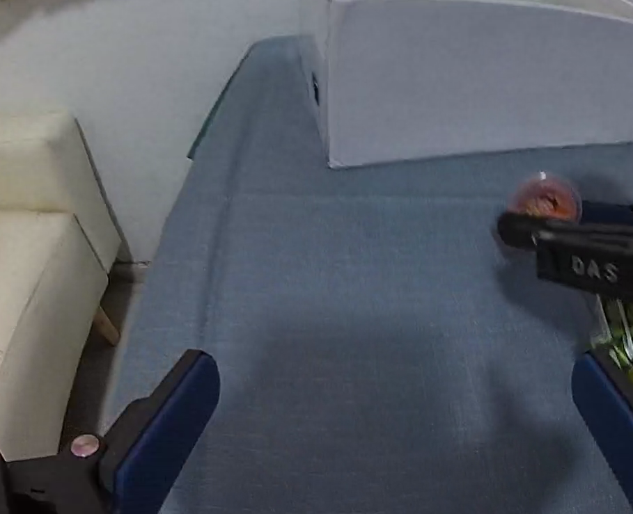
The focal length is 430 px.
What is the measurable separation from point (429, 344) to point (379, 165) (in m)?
0.139

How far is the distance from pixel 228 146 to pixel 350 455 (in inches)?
9.17

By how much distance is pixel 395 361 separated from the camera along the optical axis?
191 millimetres

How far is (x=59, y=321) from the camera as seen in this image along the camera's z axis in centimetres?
62.9

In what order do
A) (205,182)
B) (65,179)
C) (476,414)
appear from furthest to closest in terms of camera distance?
(65,179) > (205,182) > (476,414)

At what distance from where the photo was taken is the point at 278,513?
0.149m

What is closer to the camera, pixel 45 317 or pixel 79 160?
pixel 45 317

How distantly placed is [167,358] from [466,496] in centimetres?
14.8

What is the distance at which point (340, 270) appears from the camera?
8.99 inches

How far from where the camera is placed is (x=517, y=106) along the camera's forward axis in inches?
10.30

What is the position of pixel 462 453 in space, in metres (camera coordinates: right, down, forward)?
(0.058, 0.084, 0.159)

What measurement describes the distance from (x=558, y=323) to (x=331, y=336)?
118 millimetres

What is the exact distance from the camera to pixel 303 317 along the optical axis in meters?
0.210

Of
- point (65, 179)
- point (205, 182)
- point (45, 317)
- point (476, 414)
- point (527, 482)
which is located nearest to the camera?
point (527, 482)

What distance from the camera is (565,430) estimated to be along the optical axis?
6.21 inches

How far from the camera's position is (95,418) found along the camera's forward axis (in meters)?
0.765

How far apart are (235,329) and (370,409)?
0.076 m

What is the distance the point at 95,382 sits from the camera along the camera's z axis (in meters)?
0.821

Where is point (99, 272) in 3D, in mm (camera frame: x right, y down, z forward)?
(-440, 38, 783)

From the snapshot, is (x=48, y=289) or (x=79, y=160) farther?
(x=79, y=160)

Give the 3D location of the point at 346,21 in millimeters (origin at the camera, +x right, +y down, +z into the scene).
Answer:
(12, -127, 206)

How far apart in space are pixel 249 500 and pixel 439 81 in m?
0.249

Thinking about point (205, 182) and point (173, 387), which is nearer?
point (173, 387)
